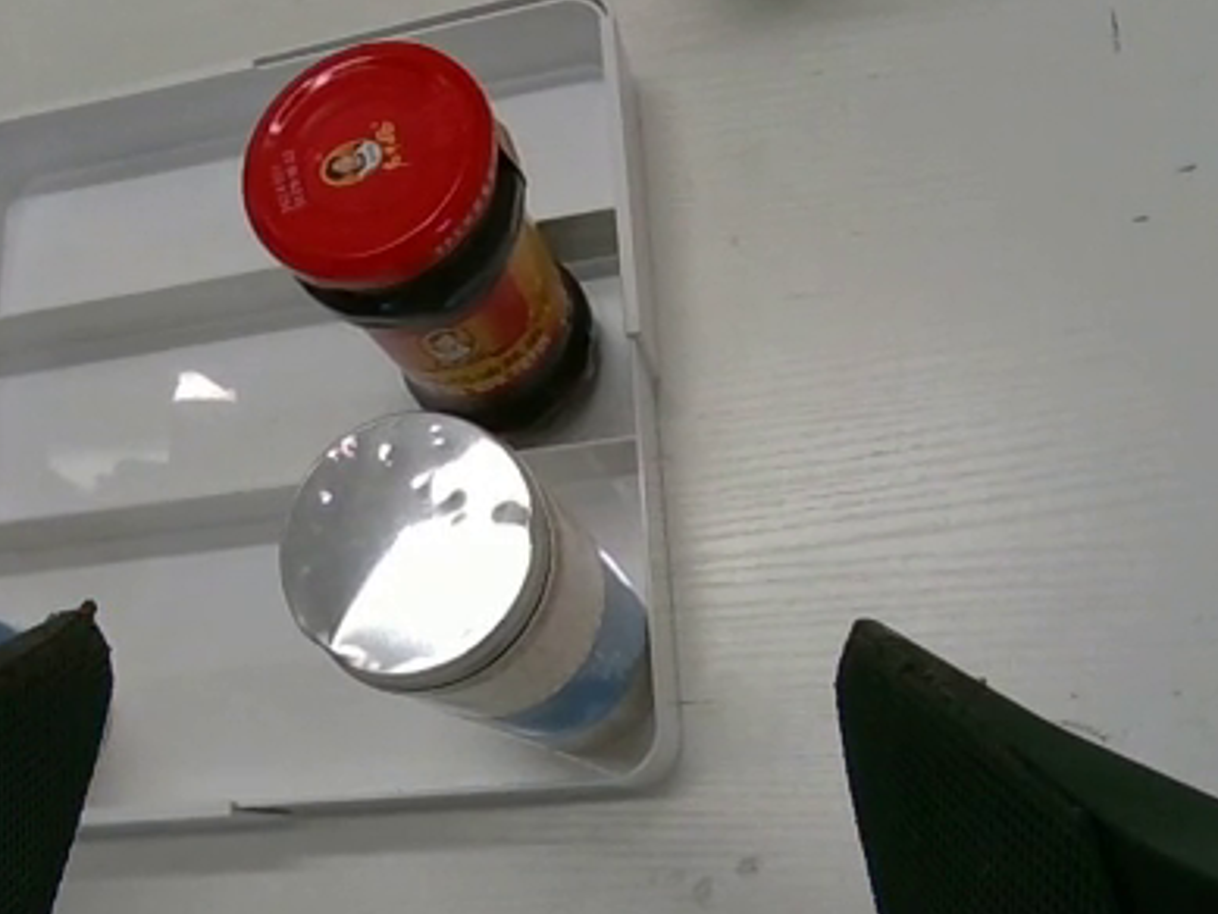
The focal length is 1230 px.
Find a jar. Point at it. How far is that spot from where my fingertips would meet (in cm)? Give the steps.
Where the fingertips would meet: at (468, 650), depth ~ 14.9 cm
Jar: at (439, 574), depth ~ 24.8 cm
Forward = object depth - fingertip depth = 24.8 - 14.9 = 9.9 cm
Right of the fingertips ~ -1.0 cm
Down from the fingertips ~ -0.4 cm
Total distance = sqrt(forward**2 + right**2 + down**2) = sqrt(9.9**2 + (-1.0)**2 + (-0.4)**2) = 10.0 cm
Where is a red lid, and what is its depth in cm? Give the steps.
Pixel: (371, 164)
Edge pixels: (278, 259), (464, 73)
Apparent span = sqrt((464 - 278)**2 + (259 - 73)**2) = 263 px
True span ~ 6.4 cm
Depth = focal length * true span / apparent span = 1230 * 6.4 / 263 = 29.9 cm
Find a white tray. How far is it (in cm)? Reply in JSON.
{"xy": [133, 386], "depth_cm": 46.5}
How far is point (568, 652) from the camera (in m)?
0.282
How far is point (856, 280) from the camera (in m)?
0.402
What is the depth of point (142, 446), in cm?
45.7
